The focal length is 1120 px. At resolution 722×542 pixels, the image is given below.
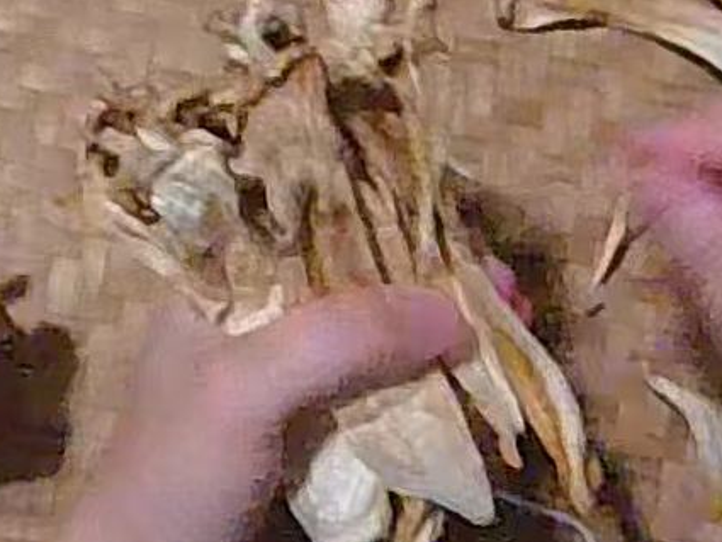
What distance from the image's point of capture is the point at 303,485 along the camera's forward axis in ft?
0.904

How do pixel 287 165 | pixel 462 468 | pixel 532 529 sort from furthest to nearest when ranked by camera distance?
pixel 532 529 > pixel 462 468 > pixel 287 165

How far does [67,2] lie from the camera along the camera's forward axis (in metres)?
0.382

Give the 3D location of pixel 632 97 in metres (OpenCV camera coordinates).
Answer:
(0.097, -0.062, 0.405)

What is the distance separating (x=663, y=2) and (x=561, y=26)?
38 mm

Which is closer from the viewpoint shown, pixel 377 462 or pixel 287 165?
pixel 287 165

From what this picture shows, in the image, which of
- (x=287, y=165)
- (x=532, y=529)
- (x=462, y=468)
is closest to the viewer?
(x=287, y=165)

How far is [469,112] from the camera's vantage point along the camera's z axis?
395mm

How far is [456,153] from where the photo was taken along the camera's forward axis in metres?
0.392

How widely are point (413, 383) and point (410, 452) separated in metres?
0.016

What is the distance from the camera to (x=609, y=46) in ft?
1.333

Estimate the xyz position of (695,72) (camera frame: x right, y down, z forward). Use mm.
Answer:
(118, -71, 405)

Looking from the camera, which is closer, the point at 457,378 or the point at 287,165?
the point at 287,165

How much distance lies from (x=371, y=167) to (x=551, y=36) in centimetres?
16.7

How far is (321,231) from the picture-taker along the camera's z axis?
0.252 meters

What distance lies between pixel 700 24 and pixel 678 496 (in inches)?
6.60

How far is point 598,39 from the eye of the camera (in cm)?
40.6

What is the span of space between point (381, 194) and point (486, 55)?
0.501 ft

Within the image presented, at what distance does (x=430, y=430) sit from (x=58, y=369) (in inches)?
5.94

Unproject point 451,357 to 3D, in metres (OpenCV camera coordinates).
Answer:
(0.022, 0.021, 0.275)

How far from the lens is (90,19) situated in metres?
0.381

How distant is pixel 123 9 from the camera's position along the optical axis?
383 millimetres
